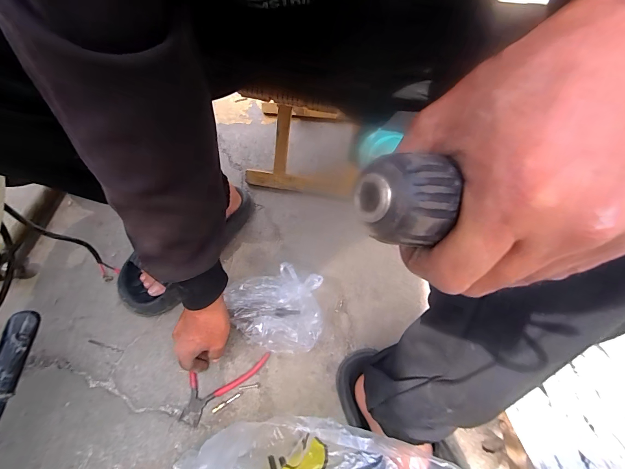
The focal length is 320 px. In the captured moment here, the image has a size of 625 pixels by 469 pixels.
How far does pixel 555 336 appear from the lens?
0.757ft

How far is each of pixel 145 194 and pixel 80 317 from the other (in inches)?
15.82

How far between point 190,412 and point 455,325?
401 millimetres

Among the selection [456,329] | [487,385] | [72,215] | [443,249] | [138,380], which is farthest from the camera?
[72,215]

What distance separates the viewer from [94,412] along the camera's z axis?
468 millimetres

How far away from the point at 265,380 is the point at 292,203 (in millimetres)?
345

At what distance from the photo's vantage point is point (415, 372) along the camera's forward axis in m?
0.366

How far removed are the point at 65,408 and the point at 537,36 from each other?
662mm

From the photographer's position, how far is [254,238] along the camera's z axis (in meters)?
0.622

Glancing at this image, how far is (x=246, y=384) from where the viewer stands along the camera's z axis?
1.623ft

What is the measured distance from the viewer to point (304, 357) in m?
0.515

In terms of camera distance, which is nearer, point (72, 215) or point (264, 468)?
point (264, 468)

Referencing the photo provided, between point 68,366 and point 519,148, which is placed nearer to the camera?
point 519,148

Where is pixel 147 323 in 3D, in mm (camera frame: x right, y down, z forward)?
(-277, 149, 531)

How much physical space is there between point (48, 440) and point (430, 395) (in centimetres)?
52.8

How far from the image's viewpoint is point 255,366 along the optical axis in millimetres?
506

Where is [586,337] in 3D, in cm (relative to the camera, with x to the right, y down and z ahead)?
(18.5, 7.0, 21.3)

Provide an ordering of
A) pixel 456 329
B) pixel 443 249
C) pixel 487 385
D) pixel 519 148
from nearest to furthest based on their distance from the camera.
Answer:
pixel 519 148 < pixel 443 249 < pixel 487 385 < pixel 456 329

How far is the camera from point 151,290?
52.7cm

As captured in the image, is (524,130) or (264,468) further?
(264,468)

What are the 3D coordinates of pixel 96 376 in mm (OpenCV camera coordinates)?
(-336, 221, 492)

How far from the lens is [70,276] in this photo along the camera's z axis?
1.876 ft

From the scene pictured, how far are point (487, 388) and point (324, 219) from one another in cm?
43.3
